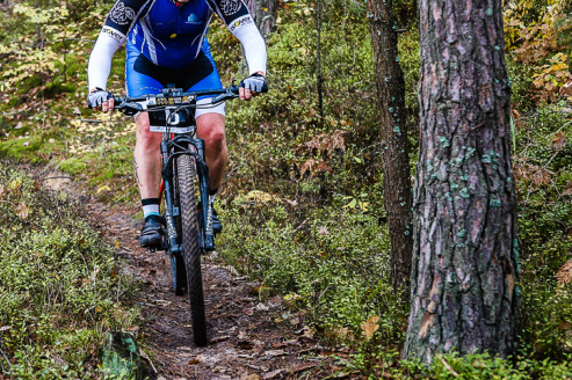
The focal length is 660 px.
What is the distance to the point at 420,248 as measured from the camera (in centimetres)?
404

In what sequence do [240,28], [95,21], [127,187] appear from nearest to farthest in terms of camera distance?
[240,28] < [127,187] < [95,21]

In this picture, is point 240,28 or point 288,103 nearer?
point 240,28

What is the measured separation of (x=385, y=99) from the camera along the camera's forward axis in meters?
4.94

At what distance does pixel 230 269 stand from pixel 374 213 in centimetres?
158

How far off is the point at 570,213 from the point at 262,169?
12.4 feet

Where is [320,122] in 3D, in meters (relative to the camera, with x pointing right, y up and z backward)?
(0.44, 0.91, -8.85)

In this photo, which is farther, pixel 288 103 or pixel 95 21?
pixel 95 21

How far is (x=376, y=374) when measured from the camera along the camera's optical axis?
3.95m

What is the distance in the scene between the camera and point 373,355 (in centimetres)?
423

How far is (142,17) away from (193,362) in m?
3.00

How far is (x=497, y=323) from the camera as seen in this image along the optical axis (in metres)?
3.86

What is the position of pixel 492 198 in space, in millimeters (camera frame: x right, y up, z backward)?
(1131, -41, -3843)

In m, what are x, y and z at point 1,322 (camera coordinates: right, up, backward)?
(-1.85, -0.86, -4.19)

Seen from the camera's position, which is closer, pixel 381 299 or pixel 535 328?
pixel 535 328

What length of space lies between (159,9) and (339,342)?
3.21 metres

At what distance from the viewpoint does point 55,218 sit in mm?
6752

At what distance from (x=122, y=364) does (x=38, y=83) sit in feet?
36.0

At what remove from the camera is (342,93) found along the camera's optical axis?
9270 millimetres

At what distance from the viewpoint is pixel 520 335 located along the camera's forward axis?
398 cm

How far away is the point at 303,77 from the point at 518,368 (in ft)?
22.8

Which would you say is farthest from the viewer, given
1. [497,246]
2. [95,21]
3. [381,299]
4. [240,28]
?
[95,21]

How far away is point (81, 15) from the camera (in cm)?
1517
